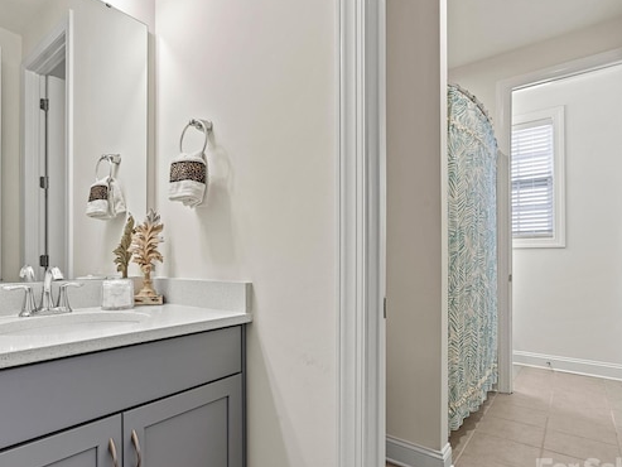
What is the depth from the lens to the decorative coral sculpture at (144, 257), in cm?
161.5
